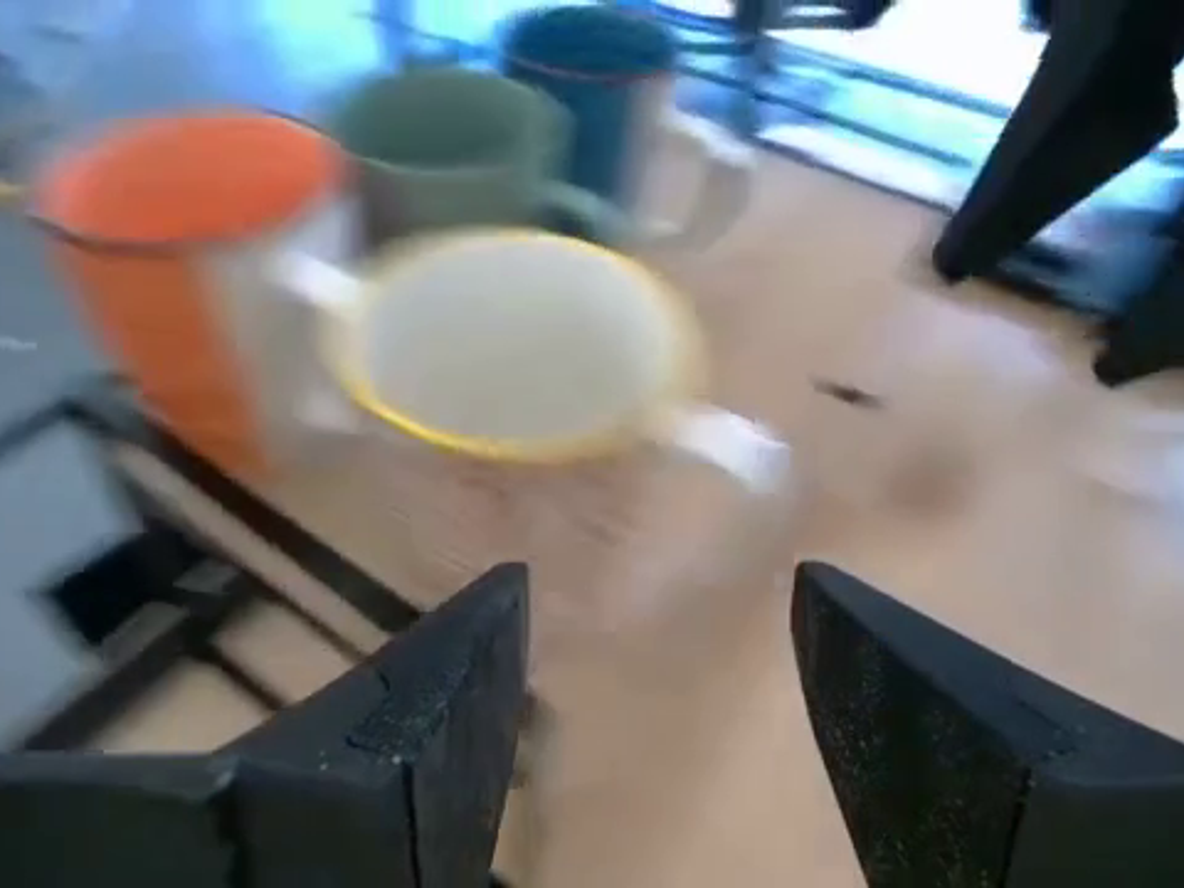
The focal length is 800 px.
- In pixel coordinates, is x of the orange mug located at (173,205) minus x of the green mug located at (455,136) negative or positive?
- Negative.
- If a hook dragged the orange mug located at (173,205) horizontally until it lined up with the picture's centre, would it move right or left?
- Right.
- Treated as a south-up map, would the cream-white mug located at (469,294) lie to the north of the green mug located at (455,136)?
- Yes.
